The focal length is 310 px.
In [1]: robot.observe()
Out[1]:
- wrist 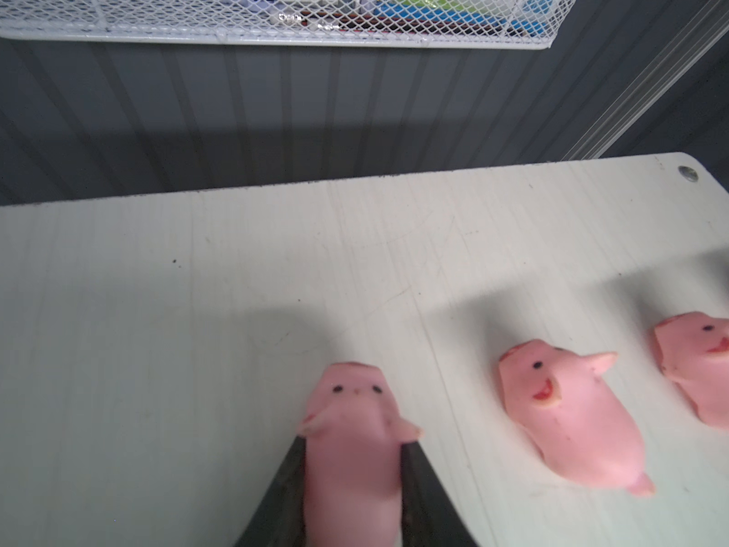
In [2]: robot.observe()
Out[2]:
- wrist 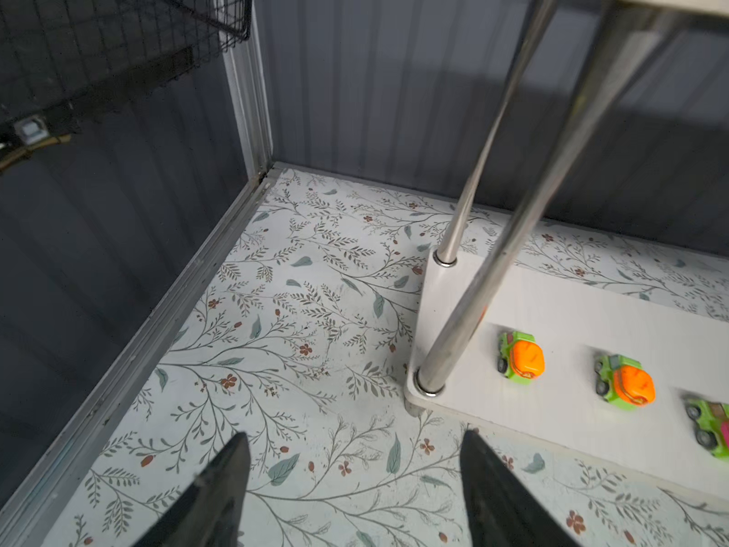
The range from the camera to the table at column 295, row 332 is 38.5 centimetres.
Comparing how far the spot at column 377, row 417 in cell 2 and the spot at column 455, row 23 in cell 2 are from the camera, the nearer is the spot at column 377, row 417 in cell 2.
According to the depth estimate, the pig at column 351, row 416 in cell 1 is 8.0 centimetres from the camera.
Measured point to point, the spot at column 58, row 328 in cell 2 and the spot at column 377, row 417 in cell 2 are 34.5 centimetres apart.
